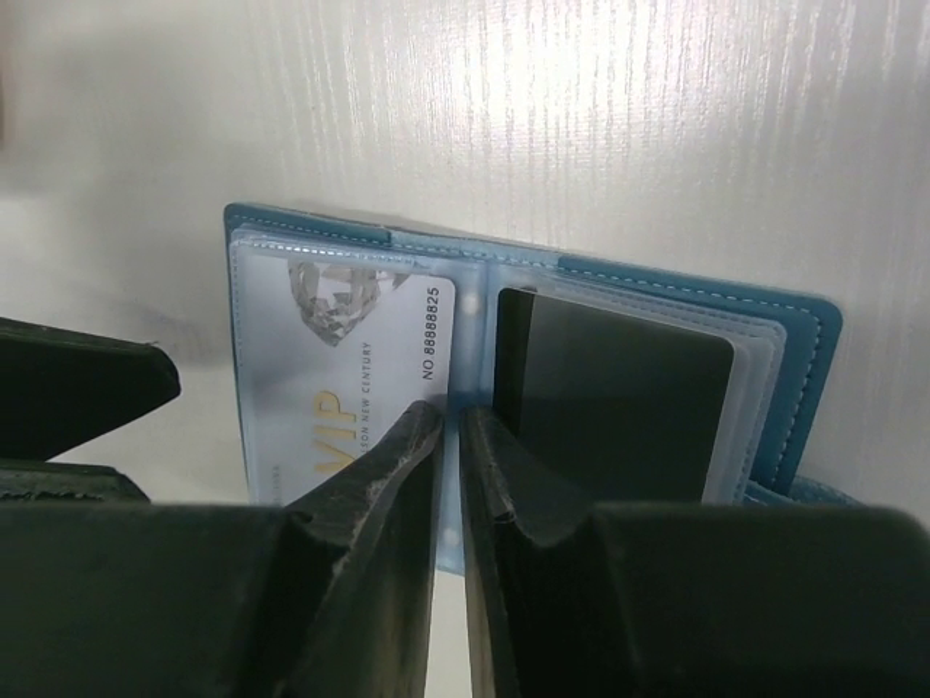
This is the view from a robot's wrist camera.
Question: Moving sideways, through which edge could the card holder at (782, 335) leave the frame after the shorter trip: right or left?
Answer: right

Question: Which way must the camera pan, left or right, for the card holder at (782, 335) to arrive at the middle of the frame?
Answer: right

